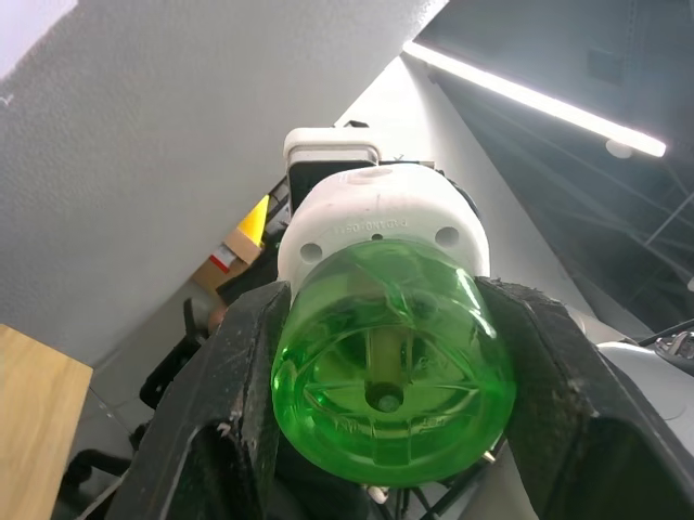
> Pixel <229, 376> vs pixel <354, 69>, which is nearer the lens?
Pixel <229, 376>
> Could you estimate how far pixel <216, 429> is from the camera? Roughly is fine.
Roughly 6 cm
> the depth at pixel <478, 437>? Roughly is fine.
Roughly 8 cm
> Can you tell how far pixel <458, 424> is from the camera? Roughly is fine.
Roughly 8 cm
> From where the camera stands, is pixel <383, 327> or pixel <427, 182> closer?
Pixel <383, 327>
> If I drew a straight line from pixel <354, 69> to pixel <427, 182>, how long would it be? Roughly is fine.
Roughly 88 cm
